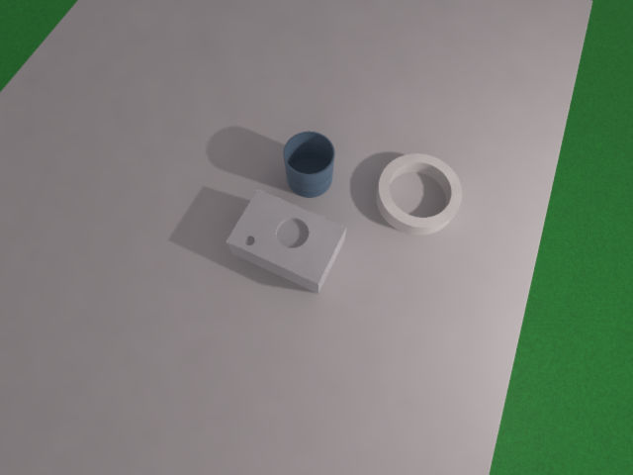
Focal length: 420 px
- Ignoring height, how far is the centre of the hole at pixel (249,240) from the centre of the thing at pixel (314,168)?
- 5 inches
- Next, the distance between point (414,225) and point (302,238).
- 5 inches
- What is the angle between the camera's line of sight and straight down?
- 21°
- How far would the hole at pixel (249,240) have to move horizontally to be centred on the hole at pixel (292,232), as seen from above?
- 2 inches
